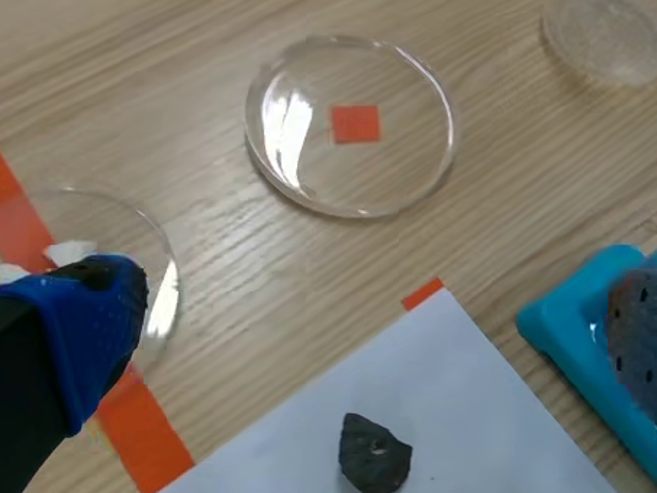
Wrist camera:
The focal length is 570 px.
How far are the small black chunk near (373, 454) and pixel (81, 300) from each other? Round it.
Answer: Estimated: 12 cm.
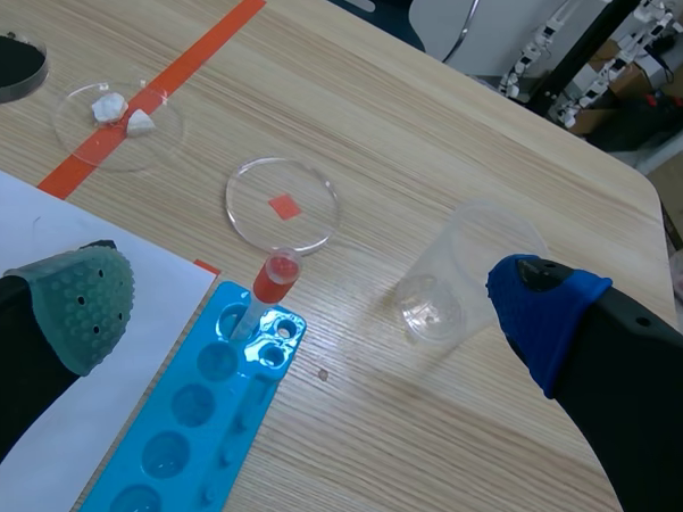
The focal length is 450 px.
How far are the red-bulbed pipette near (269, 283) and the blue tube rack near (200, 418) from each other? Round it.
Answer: Estimated: 9 cm.
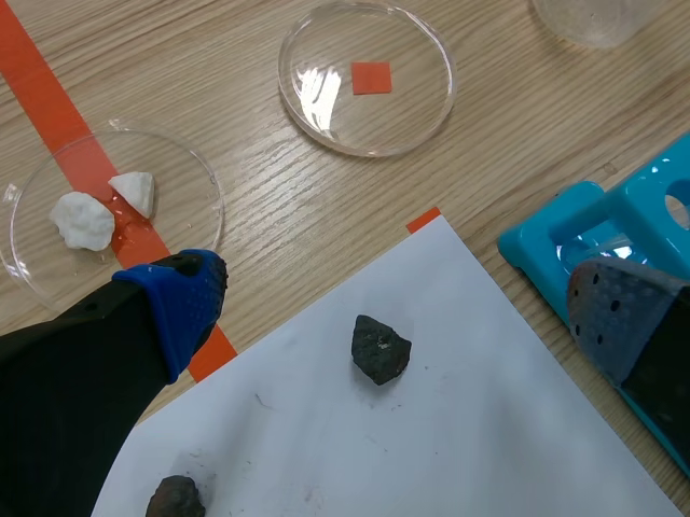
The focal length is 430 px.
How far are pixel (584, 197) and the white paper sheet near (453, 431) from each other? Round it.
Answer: Estimated: 13 cm.
